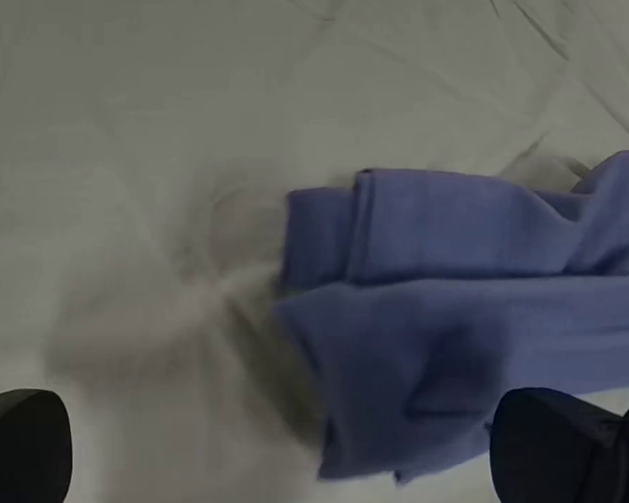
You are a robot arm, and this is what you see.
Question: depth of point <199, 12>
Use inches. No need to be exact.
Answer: Approximately 8in

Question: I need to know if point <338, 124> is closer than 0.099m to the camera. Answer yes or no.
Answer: No

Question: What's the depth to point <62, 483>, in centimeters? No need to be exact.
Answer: Approximately 7cm

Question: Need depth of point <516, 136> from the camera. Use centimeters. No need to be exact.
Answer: Approximately 21cm

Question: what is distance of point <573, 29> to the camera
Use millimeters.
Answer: Approximately 273mm

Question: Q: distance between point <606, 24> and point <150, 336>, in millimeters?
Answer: Approximately 483mm

